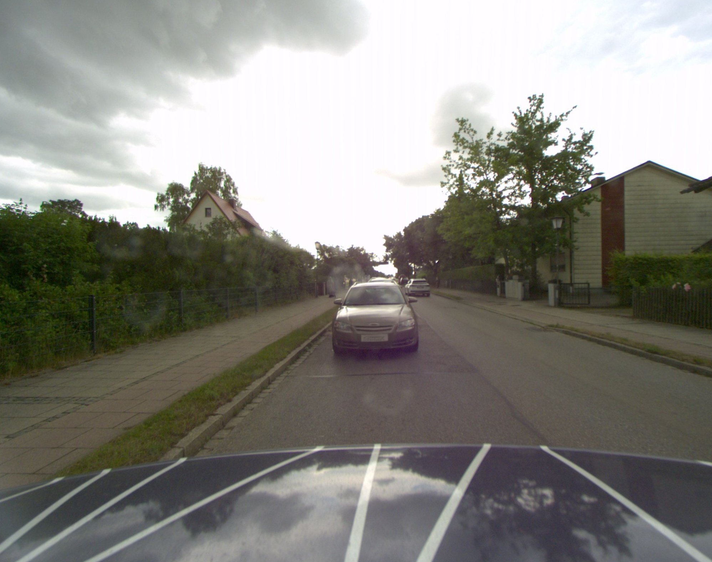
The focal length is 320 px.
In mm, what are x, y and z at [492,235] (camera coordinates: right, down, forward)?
(8345, -2726, 19020)

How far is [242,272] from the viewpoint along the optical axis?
1338cm

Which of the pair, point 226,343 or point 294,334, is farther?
point 294,334

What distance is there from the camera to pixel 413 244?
50279 millimetres

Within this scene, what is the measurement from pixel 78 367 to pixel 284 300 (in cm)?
1156

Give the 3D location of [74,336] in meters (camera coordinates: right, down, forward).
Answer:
(-5.02, 1.00, 6.21)

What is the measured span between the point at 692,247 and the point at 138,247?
97.0ft

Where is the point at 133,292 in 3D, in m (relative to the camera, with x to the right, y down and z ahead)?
(-5.24, 0.29, 8.11)

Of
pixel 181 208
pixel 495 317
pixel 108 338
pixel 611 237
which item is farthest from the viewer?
pixel 181 208

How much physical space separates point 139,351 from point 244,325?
3856 millimetres

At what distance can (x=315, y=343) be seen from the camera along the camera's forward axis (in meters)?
8.12

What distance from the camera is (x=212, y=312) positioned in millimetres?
10104

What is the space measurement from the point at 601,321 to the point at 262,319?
467 inches

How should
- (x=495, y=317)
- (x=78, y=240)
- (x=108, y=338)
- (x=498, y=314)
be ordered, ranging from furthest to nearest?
1. (x=498, y=314)
2. (x=495, y=317)
3. (x=78, y=240)
4. (x=108, y=338)

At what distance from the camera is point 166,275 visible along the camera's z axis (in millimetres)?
8832

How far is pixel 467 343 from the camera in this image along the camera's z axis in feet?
25.7

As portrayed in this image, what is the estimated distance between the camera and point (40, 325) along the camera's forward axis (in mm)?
5598

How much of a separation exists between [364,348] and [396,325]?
2.52 feet

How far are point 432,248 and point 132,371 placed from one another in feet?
143

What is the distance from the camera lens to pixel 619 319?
409 inches

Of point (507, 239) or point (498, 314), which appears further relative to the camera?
point (507, 239)

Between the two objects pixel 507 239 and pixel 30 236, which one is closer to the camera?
pixel 30 236

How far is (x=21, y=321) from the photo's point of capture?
5.76m
